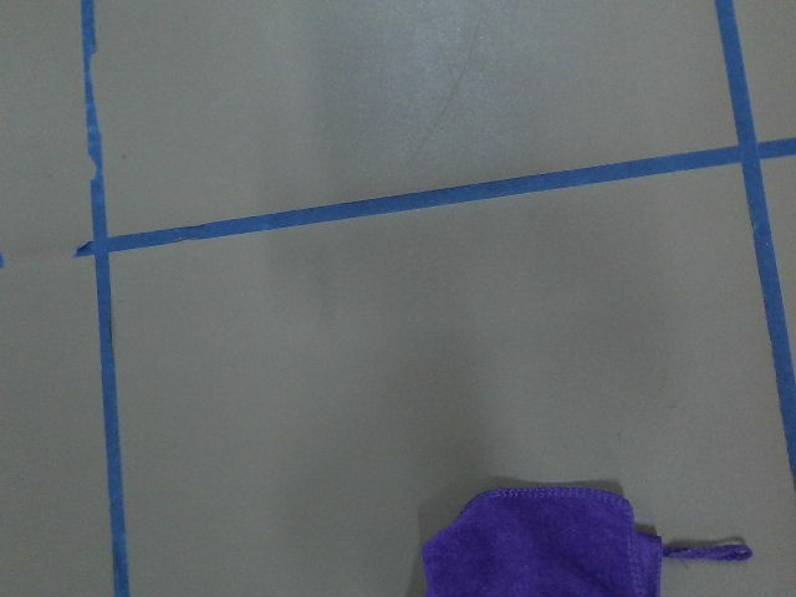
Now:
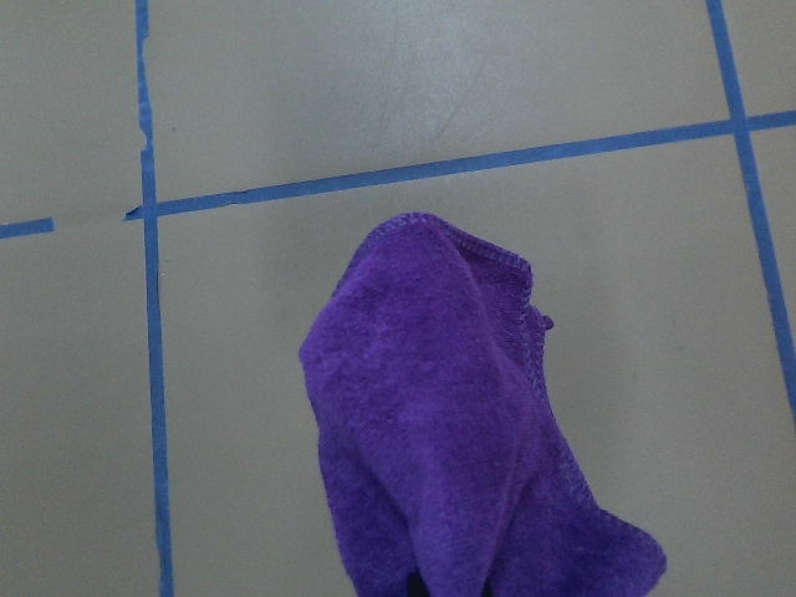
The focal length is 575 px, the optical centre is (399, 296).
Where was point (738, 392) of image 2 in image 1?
[734, 456]
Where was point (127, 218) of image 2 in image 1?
[77, 254]
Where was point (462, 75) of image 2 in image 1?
[436, 94]
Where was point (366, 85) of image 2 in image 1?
[330, 106]
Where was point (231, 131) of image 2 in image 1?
[186, 158]
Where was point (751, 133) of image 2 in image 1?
[762, 162]
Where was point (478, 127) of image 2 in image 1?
[453, 154]
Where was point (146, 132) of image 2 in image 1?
[95, 160]
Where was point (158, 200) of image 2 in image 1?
[109, 235]
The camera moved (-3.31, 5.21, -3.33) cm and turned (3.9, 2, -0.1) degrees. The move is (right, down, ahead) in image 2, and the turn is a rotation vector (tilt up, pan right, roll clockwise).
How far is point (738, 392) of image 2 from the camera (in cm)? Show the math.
Match in image 1: (734, 456)
Lens distortion: small
Without the rotation = (734, 456) rotated by (-3.9, -2, 0.1) degrees = (714, 496)
Shift in y = 496 - 392 = 104 px
Pixels from centre = 496 - 296 = 200 px
Depth = (focal length * move down - pixels from centre * move ahead) / shift = (575 * 5.21 - 200 * (-3.33)) / 104 = (2995.75 - (-666)) / 104 = 3661.75 / 104 = 35.2 cm
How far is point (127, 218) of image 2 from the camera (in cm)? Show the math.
Match in image 1: (77, 254)
Lens distortion: small
Without the rotation = (77, 254) rotated by (-3.9, -2, 0.1) degrees = (51, 292)
Shift in x = 51 - 127 = -76 px
Pixels from centre = 51 - 399 = -348 px
Depth = (focal length * move right - pixels from centre * move ahead) / shift = (575 * (-3.31) - (-348) * (-3.33)) / (-76) = (-1903.25 - 1158.84) / (-76) = -3062.09 / (-76) = 40.3 cm
